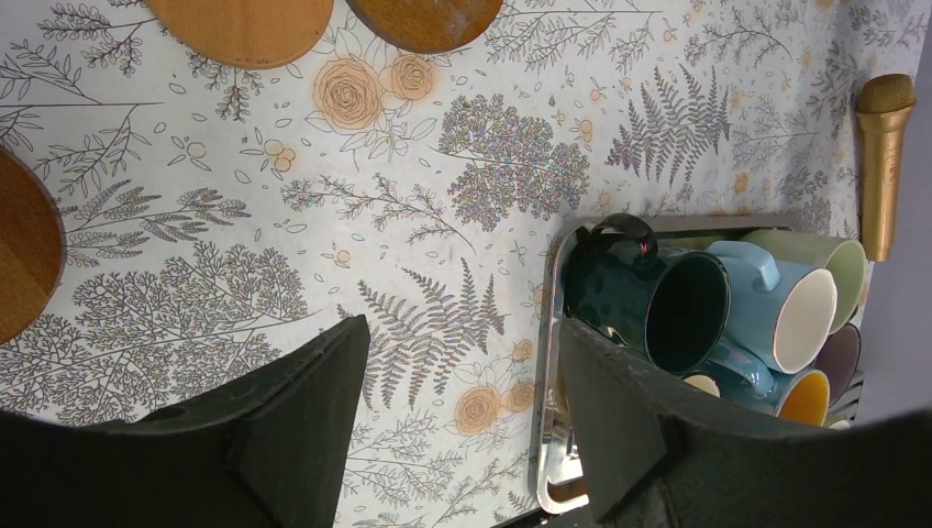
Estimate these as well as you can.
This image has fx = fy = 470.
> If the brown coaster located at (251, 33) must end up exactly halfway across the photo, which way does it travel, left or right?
Right.
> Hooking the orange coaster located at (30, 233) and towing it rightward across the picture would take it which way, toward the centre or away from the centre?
Toward the centre.
